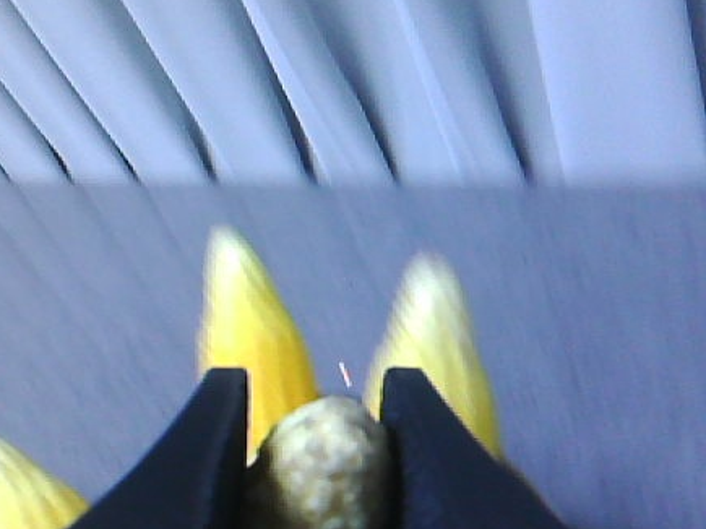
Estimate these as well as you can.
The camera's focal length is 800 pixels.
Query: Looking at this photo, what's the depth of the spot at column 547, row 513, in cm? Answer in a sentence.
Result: Looking through the camera, the spot at column 547, row 513 is about 8.5 centimeters away.
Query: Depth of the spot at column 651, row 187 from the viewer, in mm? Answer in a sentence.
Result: The spot at column 651, row 187 lies at roughly 564 millimeters from the camera.
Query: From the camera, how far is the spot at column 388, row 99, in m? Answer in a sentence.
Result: From the viewpoint of this photo, the spot at column 388, row 99 is 0.646 meters away.
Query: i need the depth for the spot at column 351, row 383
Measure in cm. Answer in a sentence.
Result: Relative to the camera, the spot at column 351, row 383 sits at a depth of 53.9 centimeters.
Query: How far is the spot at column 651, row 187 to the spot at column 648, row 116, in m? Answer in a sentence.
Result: A straight line from the spot at column 651, row 187 to the spot at column 648, row 116 would be 0.058 meters long.
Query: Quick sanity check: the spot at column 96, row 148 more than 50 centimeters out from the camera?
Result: Yes
